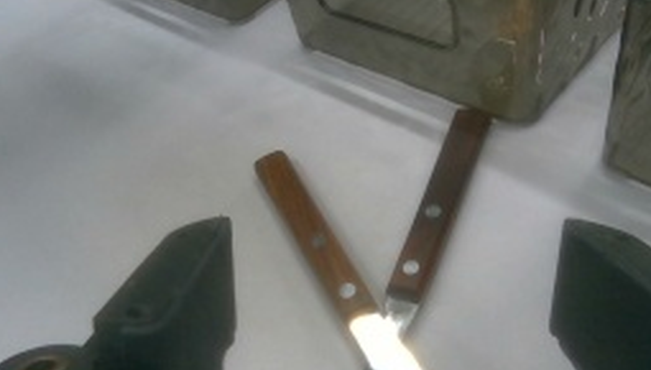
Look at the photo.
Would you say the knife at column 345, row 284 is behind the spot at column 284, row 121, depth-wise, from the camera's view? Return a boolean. false
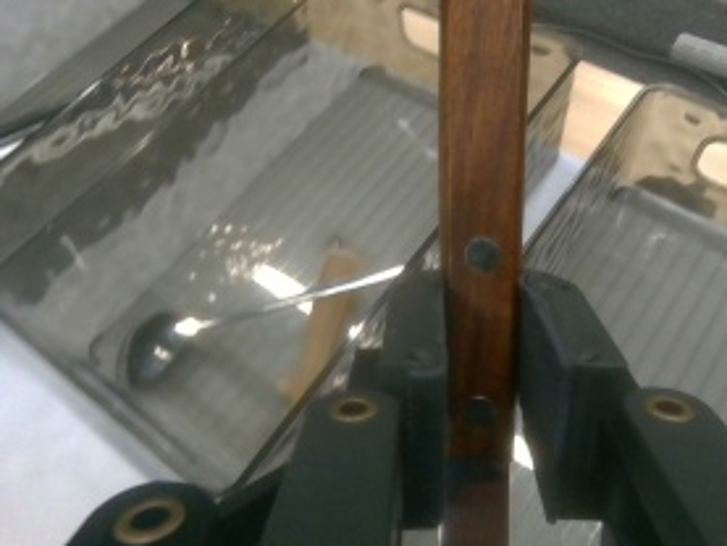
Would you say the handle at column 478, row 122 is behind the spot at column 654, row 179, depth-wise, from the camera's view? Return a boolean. false
